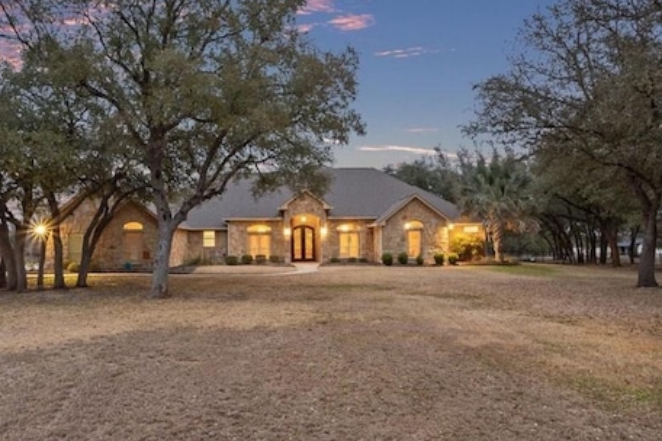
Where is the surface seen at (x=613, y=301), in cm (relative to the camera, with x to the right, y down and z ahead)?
(707, 203, 1429)

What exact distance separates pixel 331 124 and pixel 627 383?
35.4 feet

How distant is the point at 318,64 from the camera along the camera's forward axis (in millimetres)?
14358

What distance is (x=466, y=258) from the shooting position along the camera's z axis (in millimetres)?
31824

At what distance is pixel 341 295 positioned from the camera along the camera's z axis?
15032mm

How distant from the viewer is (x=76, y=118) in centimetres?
1619

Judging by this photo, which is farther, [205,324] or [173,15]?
[173,15]

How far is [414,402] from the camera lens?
18.5 ft

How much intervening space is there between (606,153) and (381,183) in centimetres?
1778

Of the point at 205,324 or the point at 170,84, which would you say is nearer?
the point at 205,324

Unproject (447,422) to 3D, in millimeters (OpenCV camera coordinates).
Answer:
(1077, 1886, 5138)

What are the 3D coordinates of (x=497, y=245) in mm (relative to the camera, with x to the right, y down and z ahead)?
(9424, 1451, 31817)

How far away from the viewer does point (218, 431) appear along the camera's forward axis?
15.8ft

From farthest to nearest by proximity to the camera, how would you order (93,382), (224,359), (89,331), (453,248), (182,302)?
(453,248)
(182,302)
(89,331)
(224,359)
(93,382)

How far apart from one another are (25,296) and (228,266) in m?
14.3

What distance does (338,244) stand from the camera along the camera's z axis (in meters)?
31.5

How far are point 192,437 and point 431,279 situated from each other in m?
16.5

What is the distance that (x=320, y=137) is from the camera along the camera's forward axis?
52.5ft

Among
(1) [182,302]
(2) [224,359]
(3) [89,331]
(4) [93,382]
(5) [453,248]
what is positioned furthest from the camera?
(5) [453,248]

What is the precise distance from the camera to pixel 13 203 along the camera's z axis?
17.2 meters

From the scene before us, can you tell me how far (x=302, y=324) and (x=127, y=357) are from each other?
3.54 m

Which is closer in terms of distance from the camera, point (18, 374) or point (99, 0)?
point (18, 374)

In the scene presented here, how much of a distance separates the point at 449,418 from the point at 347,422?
3.21 ft
